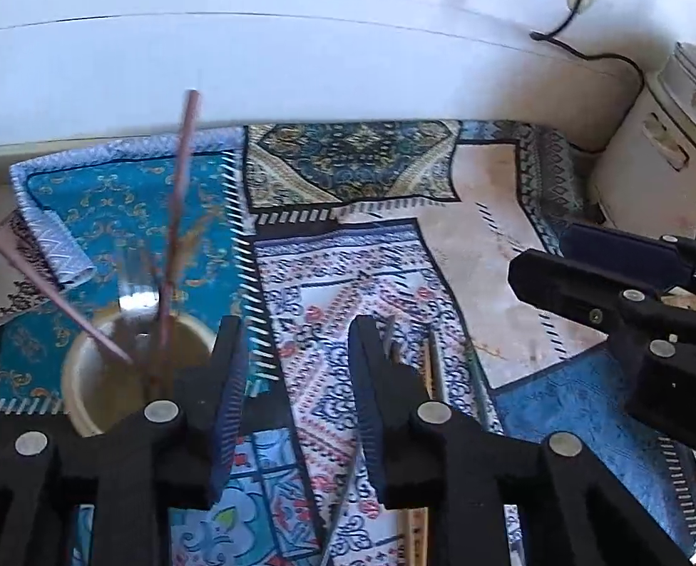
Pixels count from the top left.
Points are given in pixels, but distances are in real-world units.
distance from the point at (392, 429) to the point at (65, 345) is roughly 30.5 cm
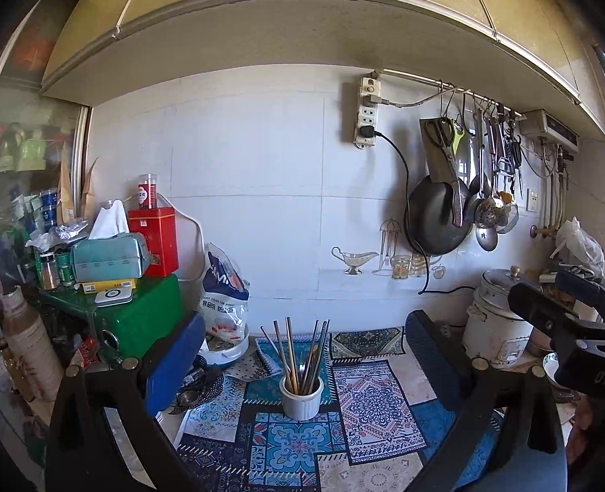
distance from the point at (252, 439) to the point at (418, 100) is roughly 94.7 cm
